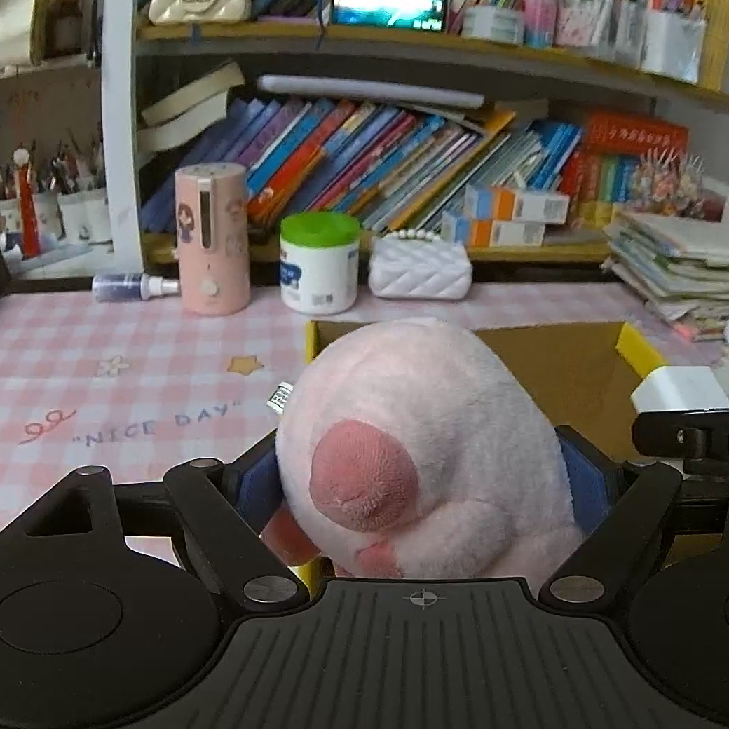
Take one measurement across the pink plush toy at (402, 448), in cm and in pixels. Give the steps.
True span ≈ 6.9 cm
Edges: (277, 437), (564, 464)
Span in pixels = √((564 − 277)² + (464 − 437)²) = 288 px
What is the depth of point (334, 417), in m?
0.110
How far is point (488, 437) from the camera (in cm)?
11.3
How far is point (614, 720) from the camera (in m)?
0.038
